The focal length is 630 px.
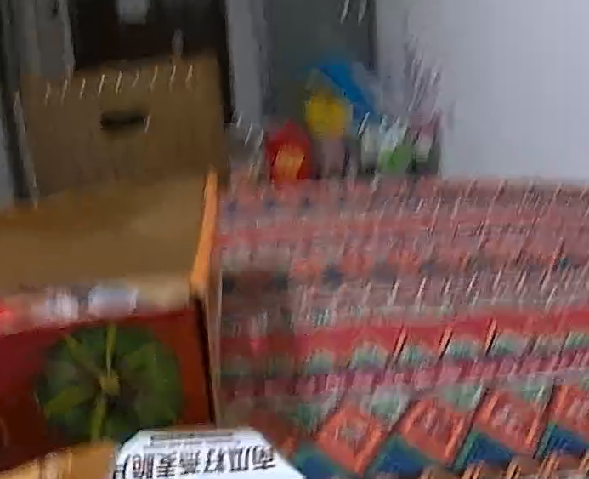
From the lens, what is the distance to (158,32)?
4586mm

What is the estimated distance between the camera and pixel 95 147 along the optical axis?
3.823ft

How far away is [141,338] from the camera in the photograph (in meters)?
0.220

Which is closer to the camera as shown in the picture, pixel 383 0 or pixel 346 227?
pixel 346 227

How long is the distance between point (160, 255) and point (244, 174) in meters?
1.456

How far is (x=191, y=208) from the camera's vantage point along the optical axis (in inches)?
17.18

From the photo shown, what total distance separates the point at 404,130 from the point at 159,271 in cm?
168.3

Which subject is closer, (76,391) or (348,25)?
(76,391)

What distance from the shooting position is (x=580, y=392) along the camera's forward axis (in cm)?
27.0

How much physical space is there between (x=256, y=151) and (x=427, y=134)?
55.6cm

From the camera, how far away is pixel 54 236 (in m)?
0.432

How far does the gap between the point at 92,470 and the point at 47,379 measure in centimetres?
6.8

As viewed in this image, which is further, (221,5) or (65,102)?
(221,5)

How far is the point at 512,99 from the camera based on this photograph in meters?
1.404

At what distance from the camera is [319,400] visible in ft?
0.914

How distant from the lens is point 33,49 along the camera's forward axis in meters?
3.905

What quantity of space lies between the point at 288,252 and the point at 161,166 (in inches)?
30.23

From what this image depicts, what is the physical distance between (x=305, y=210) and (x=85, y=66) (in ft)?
14.733

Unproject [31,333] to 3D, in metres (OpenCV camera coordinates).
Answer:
(-0.095, 0.030, 0.213)

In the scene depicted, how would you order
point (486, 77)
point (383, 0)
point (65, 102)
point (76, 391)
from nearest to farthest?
point (76, 391) → point (65, 102) → point (486, 77) → point (383, 0)

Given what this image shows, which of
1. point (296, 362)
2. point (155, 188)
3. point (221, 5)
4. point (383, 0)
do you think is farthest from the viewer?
point (221, 5)

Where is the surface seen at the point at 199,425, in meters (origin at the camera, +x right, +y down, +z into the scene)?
(-0.037, 0.070, 0.233)

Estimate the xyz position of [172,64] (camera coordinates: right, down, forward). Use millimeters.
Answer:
(-236, -359, 1224)
